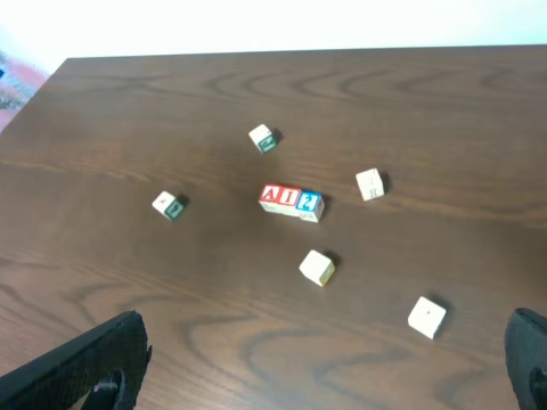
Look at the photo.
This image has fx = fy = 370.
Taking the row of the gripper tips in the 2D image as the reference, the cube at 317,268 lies above it.
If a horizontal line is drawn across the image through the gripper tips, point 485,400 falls below it.
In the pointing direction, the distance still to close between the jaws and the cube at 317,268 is 0.32 metres.
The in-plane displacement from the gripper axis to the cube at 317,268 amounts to 0.01 metres to the left and 0.20 metres down.
